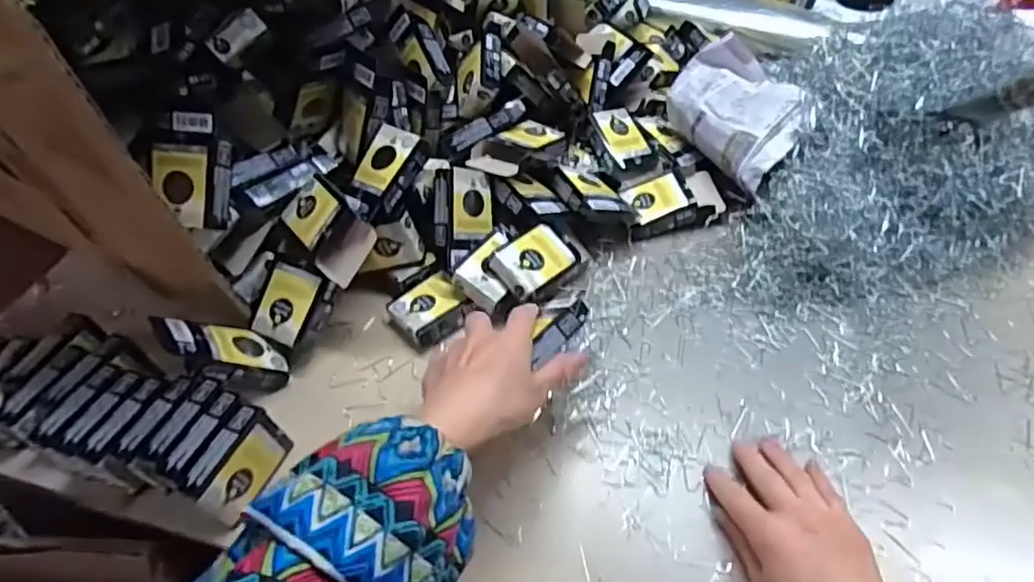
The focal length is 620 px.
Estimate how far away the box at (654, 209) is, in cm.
62.7
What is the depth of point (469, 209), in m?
0.565
